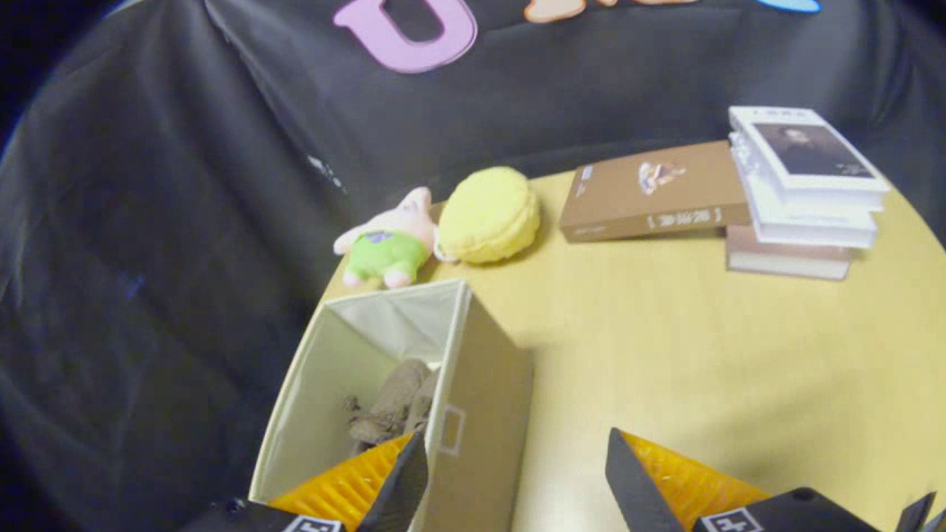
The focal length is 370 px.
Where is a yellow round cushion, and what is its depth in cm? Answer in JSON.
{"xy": [489, 223], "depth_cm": 50.2}
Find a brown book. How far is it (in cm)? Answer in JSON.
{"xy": [657, 191], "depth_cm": 47.1}
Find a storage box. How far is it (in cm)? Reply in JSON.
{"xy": [429, 323], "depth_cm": 38.5}
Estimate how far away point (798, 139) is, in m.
0.374
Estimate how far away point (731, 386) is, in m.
0.322
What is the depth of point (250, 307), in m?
0.700
